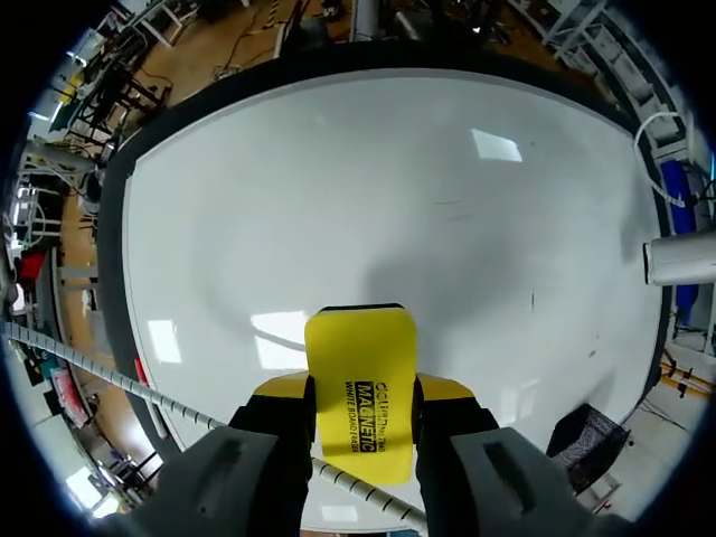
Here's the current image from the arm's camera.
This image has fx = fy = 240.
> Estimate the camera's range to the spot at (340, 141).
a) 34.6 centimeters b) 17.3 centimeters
b
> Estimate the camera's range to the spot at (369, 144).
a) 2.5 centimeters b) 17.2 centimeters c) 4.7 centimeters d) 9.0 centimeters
b
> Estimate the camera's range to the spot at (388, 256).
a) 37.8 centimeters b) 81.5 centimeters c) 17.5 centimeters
c
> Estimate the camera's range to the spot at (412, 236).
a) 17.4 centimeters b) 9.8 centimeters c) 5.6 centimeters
a
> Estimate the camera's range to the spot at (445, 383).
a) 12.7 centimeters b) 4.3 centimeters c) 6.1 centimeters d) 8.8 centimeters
d
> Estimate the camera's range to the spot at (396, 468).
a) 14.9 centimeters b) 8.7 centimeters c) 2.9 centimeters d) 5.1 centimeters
b
